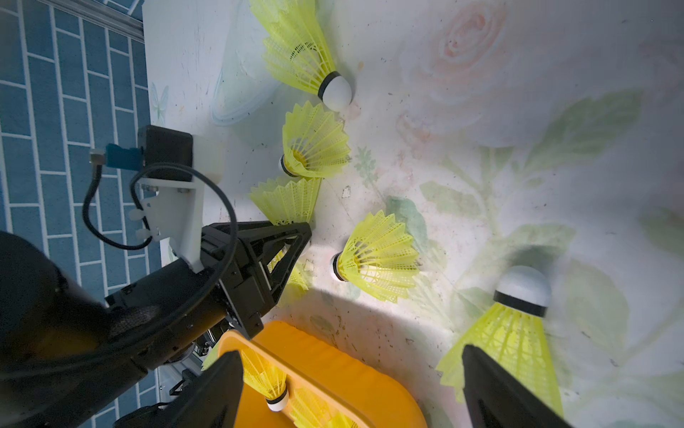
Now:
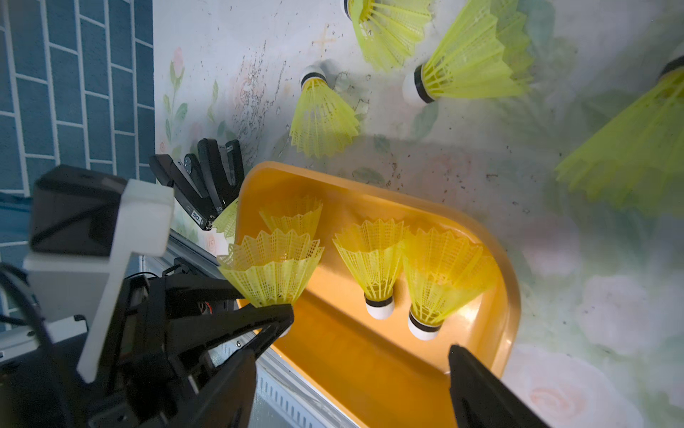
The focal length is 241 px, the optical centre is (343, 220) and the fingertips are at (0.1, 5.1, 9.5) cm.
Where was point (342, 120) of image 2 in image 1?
[296, 273]
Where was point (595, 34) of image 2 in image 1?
[454, 242]
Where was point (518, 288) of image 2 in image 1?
out of view
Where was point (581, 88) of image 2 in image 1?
[454, 282]
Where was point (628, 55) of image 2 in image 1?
[478, 263]
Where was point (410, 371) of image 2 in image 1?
out of view
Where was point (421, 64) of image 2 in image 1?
[344, 242]
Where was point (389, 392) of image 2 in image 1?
out of view
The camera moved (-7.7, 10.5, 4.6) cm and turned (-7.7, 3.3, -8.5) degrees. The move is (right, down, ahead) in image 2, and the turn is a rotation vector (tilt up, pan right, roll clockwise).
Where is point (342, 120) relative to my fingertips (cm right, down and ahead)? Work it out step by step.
Same point in image 1: (296, 273)
Lens distortion: small, but non-square pixels can throw off triangulation
Estimated depth: about 22.6 cm
Right of the camera: about -0.1 cm
Down from the camera: about -8.8 cm
From the fingertips = (right, down, depth) - fingertips = (-0.1, -8.8, 22.6) - (0.1, 5.1, 9.5) = (-0.2, -13.9, 13.1) cm
Between the fingers? no
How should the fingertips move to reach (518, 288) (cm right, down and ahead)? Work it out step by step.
Same point in image 1: out of view, so can't triangulate
Estimated depth: about 12.1 cm
Right of the camera: about 8.8 cm
Down from the camera: about 3.2 cm
From the fingertips = (right, down, depth) - fingertips = (8.8, 3.2, 12.1) - (0.1, 5.1, 9.5) = (8.7, -1.9, 2.6) cm
Between the fingers? no
